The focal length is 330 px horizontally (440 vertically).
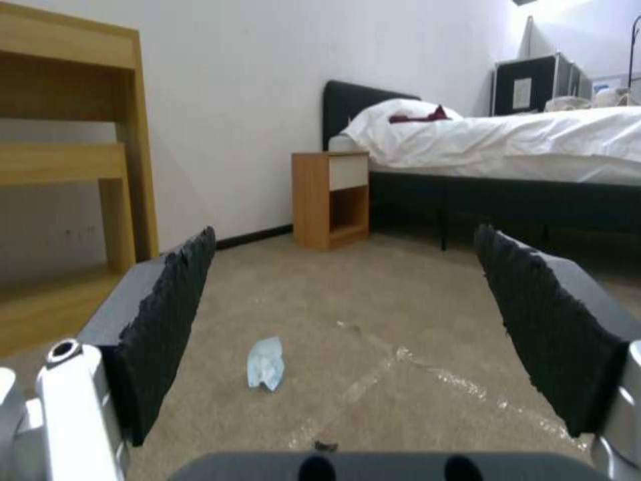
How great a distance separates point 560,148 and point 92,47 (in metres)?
1.87

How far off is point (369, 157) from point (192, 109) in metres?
1.10

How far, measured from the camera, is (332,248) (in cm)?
198.5

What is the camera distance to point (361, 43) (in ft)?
8.81

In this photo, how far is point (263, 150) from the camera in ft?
7.13

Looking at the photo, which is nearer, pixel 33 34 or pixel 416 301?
pixel 33 34

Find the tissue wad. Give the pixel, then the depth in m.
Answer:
(266,363), 0.881 m

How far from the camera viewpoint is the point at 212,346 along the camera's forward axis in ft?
3.45

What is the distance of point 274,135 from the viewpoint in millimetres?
2222

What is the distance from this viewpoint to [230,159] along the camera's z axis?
2.02 metres

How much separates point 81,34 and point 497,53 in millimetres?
4999

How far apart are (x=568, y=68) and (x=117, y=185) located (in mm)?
5374

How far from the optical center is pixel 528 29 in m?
5.23

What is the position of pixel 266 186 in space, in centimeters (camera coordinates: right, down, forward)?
(-36.9, -28.3, 222.2)

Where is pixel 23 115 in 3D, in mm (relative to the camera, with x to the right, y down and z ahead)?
(-1174, -372, 1285)

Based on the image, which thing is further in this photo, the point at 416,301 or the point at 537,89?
the point at 537,89

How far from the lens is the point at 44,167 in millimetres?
1035

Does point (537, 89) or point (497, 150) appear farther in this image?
point (537, 89)
